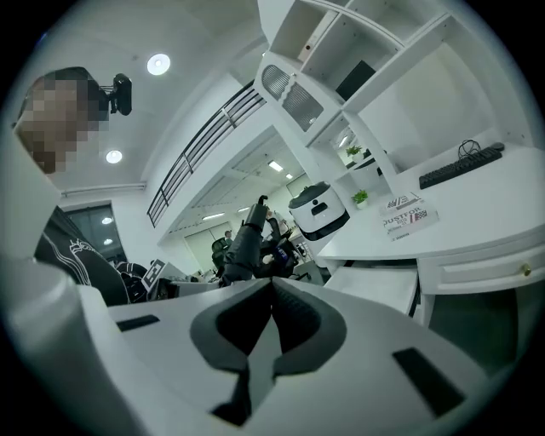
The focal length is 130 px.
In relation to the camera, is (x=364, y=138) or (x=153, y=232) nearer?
(x=364, y=138)

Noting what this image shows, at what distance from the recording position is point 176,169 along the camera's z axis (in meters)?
2.928

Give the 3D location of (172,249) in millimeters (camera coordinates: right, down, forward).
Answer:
(-3735, 1224, 4037)

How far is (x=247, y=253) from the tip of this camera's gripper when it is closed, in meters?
0.101

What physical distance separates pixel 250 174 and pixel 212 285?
3.698 metres

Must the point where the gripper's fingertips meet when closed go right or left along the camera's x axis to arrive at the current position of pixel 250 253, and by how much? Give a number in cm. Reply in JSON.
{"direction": "left", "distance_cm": 2.8}

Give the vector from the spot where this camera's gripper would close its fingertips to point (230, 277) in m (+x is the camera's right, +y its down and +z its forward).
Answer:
(-0.052, 0.033, 0.061)

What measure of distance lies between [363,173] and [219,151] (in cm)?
244.4

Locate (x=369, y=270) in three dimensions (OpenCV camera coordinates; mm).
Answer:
(376, 210, 409)

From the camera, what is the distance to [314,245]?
4.224ft

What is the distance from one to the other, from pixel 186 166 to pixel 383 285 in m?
3.875

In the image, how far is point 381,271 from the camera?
0.364 metres

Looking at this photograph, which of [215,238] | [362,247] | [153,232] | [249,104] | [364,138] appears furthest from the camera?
[215,238]

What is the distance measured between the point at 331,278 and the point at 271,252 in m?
1.095

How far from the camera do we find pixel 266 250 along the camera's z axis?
1571 millimetres

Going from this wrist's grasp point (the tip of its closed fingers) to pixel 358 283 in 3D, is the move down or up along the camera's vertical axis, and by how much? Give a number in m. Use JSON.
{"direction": "down", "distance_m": 0.199}

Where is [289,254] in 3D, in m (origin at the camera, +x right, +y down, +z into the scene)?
(0.217, 0.486, 1.609)

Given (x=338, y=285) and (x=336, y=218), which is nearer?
(x=338, y=285)

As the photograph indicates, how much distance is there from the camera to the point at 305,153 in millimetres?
1847

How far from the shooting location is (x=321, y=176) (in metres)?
1.850

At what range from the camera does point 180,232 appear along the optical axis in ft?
14.680

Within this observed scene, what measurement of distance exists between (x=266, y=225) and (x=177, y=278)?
5.105ft

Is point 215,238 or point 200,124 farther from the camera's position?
point 215,238

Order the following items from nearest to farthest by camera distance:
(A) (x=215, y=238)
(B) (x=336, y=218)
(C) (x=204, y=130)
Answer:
(B) (x=336, y=218) < (C) (x=204, y=130) < (A) (x=215, y=238)

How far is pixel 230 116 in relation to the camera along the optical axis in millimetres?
2243

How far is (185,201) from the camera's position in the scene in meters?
2.804

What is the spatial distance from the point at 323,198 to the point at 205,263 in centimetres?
523.9
